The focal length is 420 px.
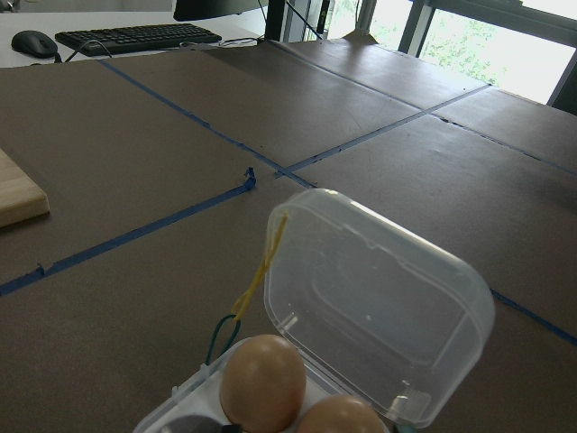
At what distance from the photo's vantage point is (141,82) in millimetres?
623

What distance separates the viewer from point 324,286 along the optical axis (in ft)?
0.725

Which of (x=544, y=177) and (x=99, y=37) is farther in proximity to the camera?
(x=99, y=37)

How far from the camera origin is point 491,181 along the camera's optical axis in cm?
56.8

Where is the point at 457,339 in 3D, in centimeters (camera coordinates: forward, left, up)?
(18.3, -7.3, -5.3)

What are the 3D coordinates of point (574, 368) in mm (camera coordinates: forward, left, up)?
(317, -217, -114)

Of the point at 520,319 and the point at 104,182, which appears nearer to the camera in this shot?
the point at 520,319

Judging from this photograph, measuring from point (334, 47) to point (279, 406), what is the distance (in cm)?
100.5

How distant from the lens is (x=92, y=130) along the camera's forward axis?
0.478 m

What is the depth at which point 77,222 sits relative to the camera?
1.137 ft

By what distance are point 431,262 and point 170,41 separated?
44.64 inches

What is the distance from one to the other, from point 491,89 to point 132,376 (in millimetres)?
1031

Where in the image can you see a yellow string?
(263,266)

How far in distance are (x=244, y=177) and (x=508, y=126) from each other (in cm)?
58.1

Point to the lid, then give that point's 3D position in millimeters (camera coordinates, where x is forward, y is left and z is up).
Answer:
(378, 306), at (208, -44, -43)

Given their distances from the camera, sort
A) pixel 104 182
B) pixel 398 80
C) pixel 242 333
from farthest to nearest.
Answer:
pixel 398 80 > pixel 104 182 > pixel 242 333

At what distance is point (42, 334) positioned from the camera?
0.846ft

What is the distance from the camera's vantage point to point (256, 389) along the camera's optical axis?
0.197 metres

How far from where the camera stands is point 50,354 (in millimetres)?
248
